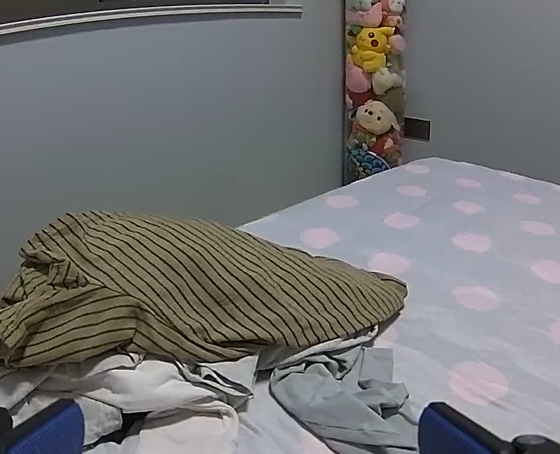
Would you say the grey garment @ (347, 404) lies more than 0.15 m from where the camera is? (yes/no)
Yes
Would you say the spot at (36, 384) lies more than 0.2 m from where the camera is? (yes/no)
Yes
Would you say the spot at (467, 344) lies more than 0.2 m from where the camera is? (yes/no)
Yes
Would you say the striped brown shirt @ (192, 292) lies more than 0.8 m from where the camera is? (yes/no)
No
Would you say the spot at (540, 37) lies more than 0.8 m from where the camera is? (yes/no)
Yes
